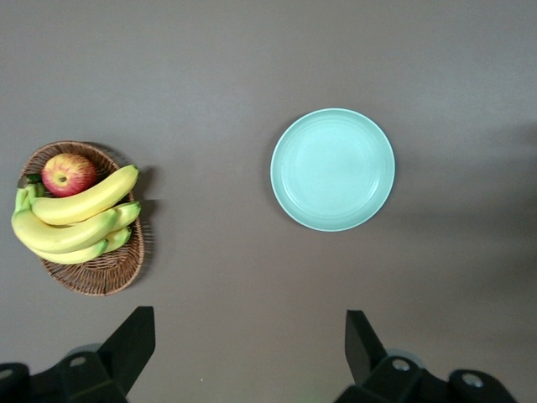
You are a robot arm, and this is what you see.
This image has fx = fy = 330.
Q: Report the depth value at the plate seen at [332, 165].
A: 54.1 cm
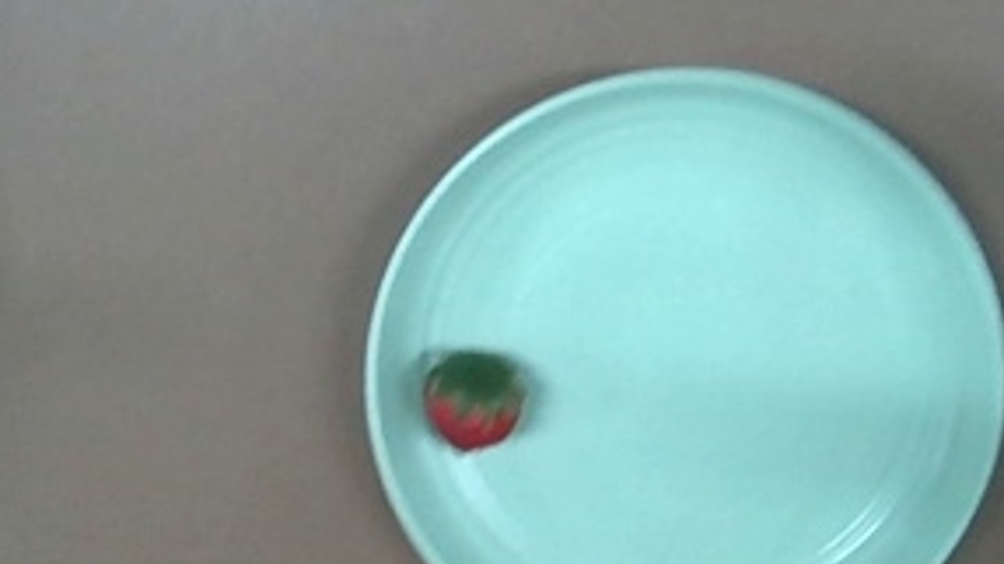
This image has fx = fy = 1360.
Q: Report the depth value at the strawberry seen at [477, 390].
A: 43.3 cm
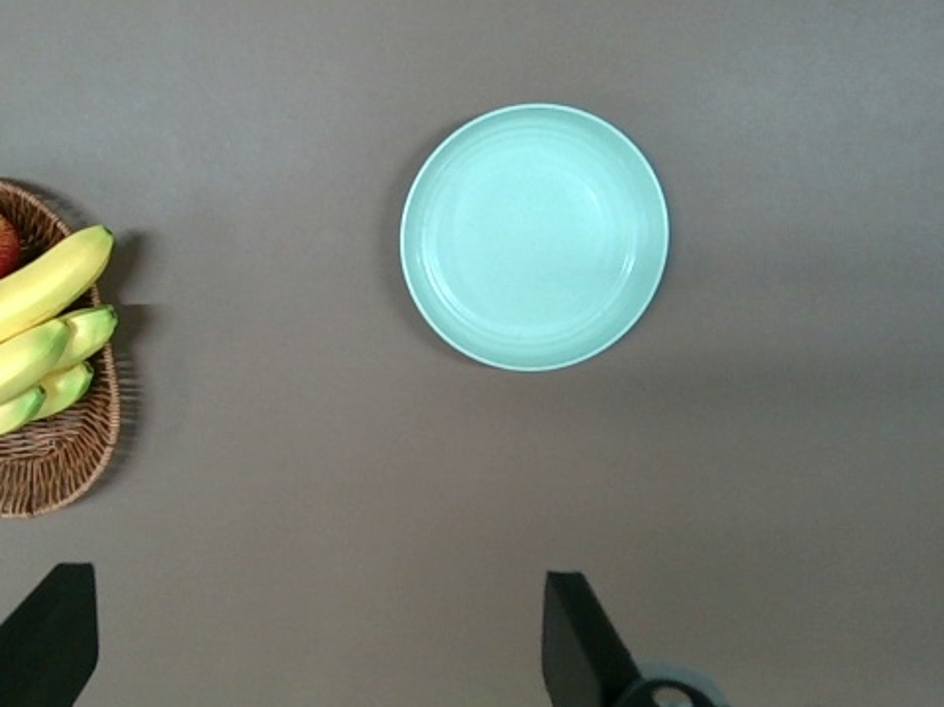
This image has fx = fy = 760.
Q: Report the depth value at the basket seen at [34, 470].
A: 63.8 cm
